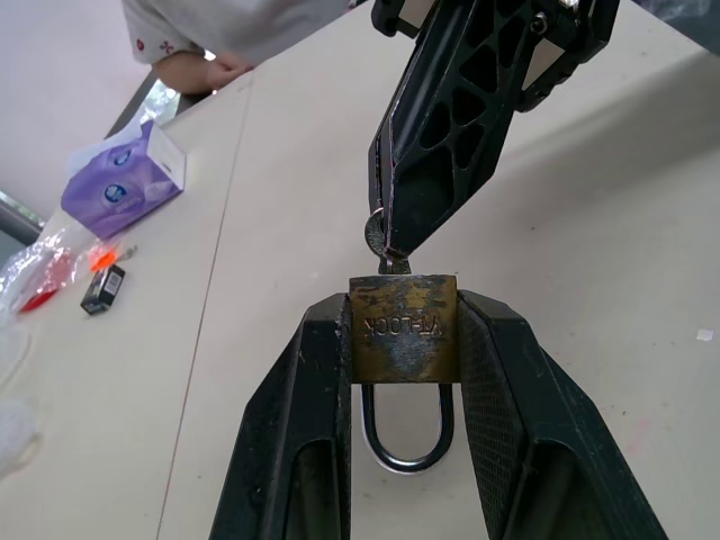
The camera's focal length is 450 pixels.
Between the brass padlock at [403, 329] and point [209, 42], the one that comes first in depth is the brass padlock at [403, 329].
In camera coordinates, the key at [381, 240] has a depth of 11 cm.
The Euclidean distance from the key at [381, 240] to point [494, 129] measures 4 cm.
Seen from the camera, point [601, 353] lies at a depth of 19 cm.
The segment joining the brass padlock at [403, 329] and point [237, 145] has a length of 47 cm.
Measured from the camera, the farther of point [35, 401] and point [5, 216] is point [5, 216].
